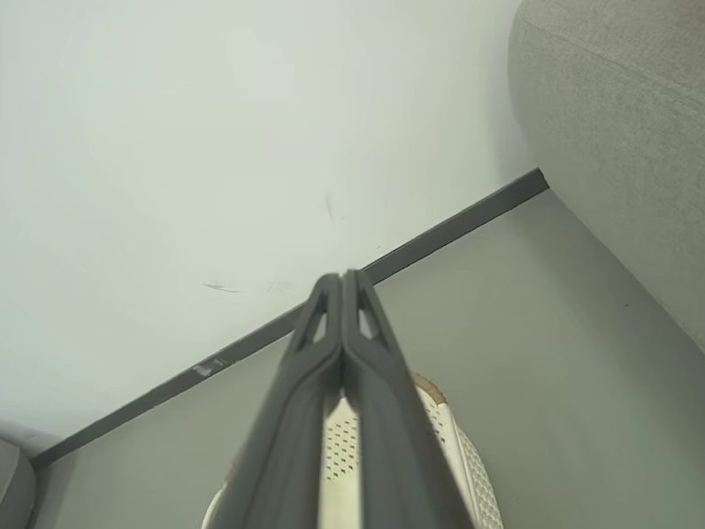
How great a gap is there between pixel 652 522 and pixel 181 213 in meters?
0.67

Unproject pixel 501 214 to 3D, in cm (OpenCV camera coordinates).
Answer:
(24.0, -8.0, 72.6)

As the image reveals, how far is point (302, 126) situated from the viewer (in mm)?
591

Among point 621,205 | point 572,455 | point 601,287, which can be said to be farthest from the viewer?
point 601,287

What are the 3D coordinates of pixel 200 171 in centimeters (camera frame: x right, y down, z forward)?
(-21.8, -13.4, 61.8)

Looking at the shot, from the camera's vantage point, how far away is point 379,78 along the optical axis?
560mm

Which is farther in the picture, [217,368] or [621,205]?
[217,368]

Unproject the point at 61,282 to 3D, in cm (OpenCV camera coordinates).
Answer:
(-50.9, 3.2, 72.7)

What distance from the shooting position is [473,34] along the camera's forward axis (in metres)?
0.54

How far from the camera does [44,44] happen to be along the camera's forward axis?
19.05 inches

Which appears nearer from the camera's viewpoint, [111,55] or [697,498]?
[697,498]

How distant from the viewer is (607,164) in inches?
13.48

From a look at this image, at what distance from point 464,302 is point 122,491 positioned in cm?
78.5

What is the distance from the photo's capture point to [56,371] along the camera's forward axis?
0.88 m

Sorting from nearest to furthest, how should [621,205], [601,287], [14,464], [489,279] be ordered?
[621,205], [601,287], [489,279], [14,464]

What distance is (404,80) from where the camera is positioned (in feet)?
1.86

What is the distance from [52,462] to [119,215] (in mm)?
854

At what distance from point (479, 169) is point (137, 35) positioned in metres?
0.49

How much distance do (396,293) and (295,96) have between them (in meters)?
0.36

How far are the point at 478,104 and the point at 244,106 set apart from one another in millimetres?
311

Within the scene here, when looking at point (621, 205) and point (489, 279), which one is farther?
point (489, 279)

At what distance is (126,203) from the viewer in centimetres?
63.8

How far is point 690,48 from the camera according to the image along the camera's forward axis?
0.25 metres
